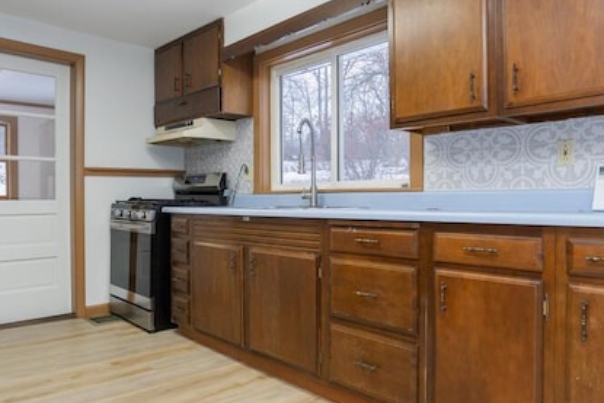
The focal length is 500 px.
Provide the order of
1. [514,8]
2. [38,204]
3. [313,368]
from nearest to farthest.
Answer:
[514,8] < [313,368] < [38,204]

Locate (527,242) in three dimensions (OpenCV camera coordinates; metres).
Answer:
(0.74, 0.13, 1.61)

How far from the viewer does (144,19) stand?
3.76 metres

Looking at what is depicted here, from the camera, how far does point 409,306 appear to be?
6.41ft

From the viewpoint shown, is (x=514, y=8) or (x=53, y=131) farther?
(x=53, y=131)

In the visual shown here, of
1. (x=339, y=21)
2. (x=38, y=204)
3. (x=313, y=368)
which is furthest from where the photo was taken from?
(x=38, y=204)

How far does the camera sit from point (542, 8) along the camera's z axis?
184 centimetres

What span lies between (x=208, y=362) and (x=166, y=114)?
7.28 ft

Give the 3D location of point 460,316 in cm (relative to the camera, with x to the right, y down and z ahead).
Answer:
(58, 42, 177)

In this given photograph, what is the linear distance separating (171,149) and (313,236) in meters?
2.60

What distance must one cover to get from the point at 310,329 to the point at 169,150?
2727 mm

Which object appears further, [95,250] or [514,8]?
[95,250]

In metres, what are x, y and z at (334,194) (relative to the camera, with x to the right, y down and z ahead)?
(0.20, -0.04, 3.12)

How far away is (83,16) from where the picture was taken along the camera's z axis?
374cm

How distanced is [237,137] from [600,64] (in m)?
2.73

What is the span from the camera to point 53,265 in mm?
4036

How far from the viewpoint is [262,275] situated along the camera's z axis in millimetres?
2701

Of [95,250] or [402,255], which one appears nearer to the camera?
[402,255]

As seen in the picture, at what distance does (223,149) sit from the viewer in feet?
13.6

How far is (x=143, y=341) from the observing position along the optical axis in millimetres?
3393

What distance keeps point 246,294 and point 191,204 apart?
1.24m

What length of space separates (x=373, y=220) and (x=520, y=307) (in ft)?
2.29

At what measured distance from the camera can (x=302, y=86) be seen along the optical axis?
139 inches
